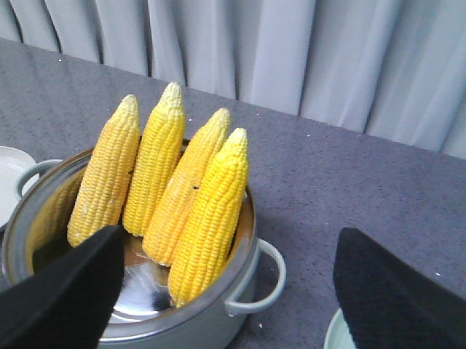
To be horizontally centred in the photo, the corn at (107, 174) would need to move right.
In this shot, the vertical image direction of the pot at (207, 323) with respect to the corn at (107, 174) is down.
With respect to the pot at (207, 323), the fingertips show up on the right side of the frame.
